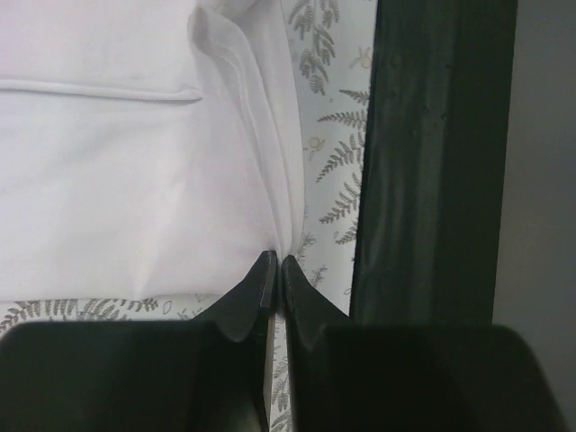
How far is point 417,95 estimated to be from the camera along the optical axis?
0.880 ft

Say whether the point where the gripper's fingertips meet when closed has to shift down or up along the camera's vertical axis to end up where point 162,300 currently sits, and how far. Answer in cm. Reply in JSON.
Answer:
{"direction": "down", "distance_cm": 3.5}

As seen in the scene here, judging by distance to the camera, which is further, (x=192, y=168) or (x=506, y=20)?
(x=506, y=20)

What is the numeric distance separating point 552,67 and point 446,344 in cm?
36.5

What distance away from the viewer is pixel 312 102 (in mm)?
251

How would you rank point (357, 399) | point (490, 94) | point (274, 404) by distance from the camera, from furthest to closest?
1. point (490, 94)
2. point (274, 404)
3. point (357, 399)

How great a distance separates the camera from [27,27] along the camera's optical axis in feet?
0.699

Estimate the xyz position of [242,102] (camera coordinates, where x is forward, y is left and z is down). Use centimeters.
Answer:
(18.7, 2.0, -6.2)

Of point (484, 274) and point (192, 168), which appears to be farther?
point (484, 274)

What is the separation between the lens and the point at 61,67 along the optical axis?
0.217 metres

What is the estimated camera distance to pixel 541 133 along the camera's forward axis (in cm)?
29.3

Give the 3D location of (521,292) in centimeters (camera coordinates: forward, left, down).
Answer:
(29.2, -20.1, 6.1)

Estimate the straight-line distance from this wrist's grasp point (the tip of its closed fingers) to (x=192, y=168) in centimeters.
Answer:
11.1

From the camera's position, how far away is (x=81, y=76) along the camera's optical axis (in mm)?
220

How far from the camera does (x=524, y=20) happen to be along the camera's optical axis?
0.287 m

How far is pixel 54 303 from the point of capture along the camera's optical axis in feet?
0.717

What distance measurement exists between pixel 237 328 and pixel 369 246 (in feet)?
0.666

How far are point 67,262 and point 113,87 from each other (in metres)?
0.114

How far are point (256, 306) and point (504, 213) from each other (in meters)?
0.275

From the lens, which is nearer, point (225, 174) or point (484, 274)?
point (225, 174)

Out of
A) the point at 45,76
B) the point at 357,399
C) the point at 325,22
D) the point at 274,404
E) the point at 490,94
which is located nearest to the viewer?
the point at 357,399

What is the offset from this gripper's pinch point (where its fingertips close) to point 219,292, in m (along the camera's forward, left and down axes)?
(0.085, 0.040, 0.031)

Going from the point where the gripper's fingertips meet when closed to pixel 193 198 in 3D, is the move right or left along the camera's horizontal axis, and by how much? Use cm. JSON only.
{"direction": "left", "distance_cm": 5.5}

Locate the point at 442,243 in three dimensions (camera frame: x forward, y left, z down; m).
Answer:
(0.275, -0.126, 0.019)

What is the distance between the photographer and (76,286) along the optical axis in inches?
8.70

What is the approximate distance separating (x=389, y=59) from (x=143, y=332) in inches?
11.05

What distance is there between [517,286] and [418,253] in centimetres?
9.8
